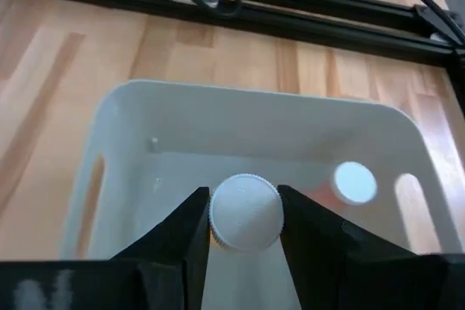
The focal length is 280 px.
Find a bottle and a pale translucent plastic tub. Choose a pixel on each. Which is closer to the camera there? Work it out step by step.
Bottle: at (245, 211), depth ≈ 9.6 cm
Pale translucent plastic tub: at (120, 111), depth ≈ 16.2 cm
Depths: 9.6 < 16.2
Closer: bottle
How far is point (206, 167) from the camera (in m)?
0.226
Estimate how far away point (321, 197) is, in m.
0.190
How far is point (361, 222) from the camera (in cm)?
20.6
